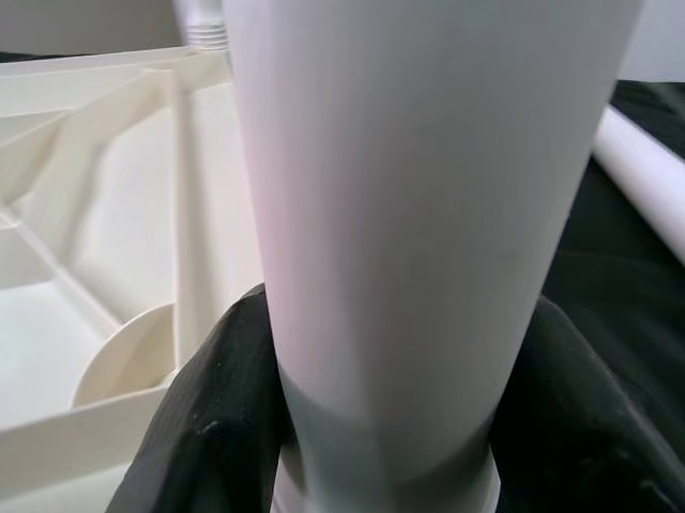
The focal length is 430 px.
**Question:** Roughly how far is the spot at pixel (361, 378) from the spot at pixel (462, 452) in the actual scene? A rough figure will do.
**Answer:** 2 centimeters.

**Question:** Roughly how far is the spot at pixel (472, 483) from the spot at pixel (208, 344) in the actual scene?
[a] 2 centimeters [b] 5 centimeters [c] 3 centimeters [d] 1 centimeter
**Answer:** b

**Question:** In this picture, how far from the camera is the spot at pixel (462, 452)?
[a] 13 centimeters [b] 28 centimeters [c] 3 centimeters [d] 6 centimeters
**Answer:** d

**Question:** Work out how far the spot at pixel (361, 378) is from the camera's viewpoint.
[a] 5 centimeters [b] 17 centimeters [c] 3 centimeters [d] 10 centimeters
**Answer:** a

**Question:** What's the distance from my viewpoint to the spot at pixel (249, 343)?
[a] 12 centimeters [b] 6 centimeters [c] 21 centimeters
**Answer:** b

**Question:** Range to the spot at pixel (472, 483)?
[a] 11 centimeters [b] 4 centimeters [c] 19 centimeters [d] 7 centimeters
**Answer:** d

**Question:** Quick one: depth of the spot at pixel (233, 344)?
[a] 6 centimeters [b] 4 centimeters [c] 10 centimeters [d] 15 centimeters
**Answer:** a

